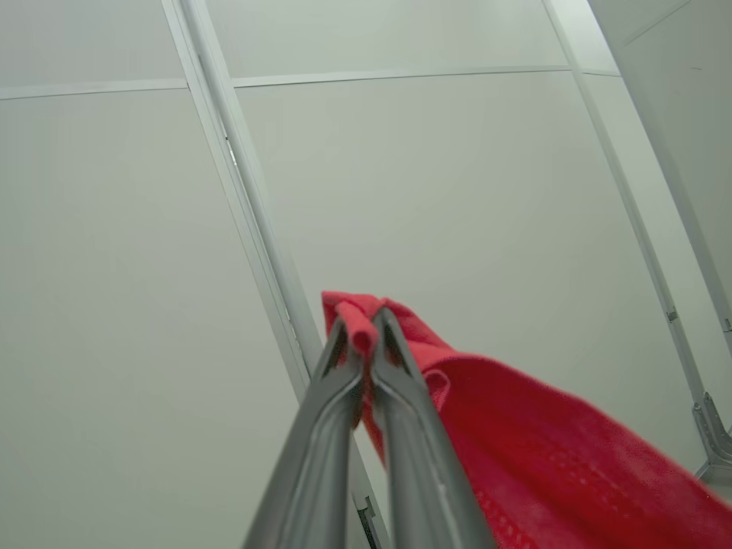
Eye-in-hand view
- Quick one: the spot at pixel [99, 466] nearer the lens than the spot at pixel [475, 75]? Return a boolean.
- True
- How far away from the viewer does the spot at pixel [574, 34] sit (centimetres)? Round it. Spell it out.
- Ninety-seven centimetres
- How long would a straight line from the spot at pixel [174, 460] to the spot at pixel [99, 466] be (centimetres)? Round it. Spell it out.
- Eight centimetres
- So how far away from us is the spot at pixel [178, 347] in this picture (centimetres)? Round it. Spell it out.
- Forty-nine centimetres
- The spot at pixel [574, 34] to the spot at pixel [475, 75], how far (centimetres)? Round it. Spell it out.
- Forty-two centimetres
